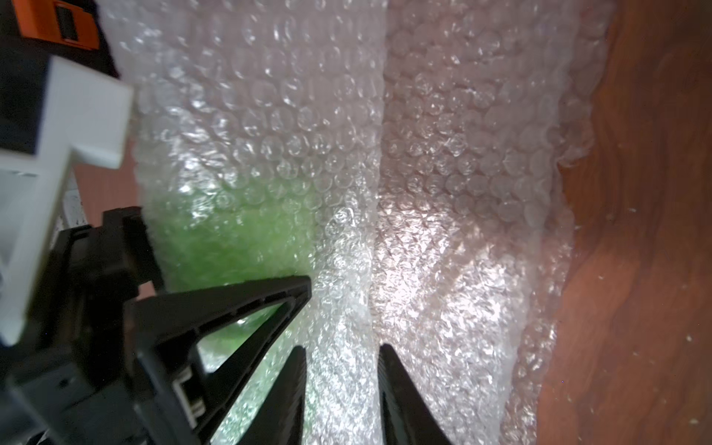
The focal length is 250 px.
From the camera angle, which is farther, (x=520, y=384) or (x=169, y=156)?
(x=520, y=384)

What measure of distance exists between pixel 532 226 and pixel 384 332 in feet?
0.348

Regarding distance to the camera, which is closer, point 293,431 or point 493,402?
point 293,431

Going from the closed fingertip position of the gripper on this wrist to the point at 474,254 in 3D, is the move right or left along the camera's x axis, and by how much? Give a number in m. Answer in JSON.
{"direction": "right", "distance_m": 0.061}

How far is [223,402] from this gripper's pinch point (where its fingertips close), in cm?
6.7

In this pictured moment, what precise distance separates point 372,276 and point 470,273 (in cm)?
5.8

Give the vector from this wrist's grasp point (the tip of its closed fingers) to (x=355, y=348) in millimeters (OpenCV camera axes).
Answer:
(1, 35, 85)

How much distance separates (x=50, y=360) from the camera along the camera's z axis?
7.9cm

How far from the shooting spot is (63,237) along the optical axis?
0.378ft

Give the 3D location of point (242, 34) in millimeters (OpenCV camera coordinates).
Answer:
(-35, -58, 84)

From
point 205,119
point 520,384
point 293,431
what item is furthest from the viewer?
point 520,384

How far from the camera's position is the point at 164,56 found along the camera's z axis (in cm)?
8.1

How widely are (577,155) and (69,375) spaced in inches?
7.80

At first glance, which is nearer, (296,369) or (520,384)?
(296,369)

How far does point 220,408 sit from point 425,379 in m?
0.121

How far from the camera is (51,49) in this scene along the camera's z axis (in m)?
0.242

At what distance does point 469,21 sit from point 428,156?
5.4cm

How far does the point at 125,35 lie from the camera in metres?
0.080

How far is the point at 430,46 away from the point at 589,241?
105 mm

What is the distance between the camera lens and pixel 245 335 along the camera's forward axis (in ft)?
0.453

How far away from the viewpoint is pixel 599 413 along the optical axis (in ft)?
0.392

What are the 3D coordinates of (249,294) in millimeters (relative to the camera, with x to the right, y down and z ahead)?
(-42, 30, 108)

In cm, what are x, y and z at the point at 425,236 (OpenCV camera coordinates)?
(4.4, 0.8, 13.8)

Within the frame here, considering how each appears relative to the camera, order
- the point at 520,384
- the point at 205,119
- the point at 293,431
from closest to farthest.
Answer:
1. the point at 293,431
2. the point at 205,119
3. the point at 520,384

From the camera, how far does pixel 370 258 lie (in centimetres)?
15.8

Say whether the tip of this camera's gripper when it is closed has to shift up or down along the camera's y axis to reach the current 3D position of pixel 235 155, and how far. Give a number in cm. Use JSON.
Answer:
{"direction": "up", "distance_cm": 7.4}

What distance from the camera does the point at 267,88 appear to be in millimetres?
93
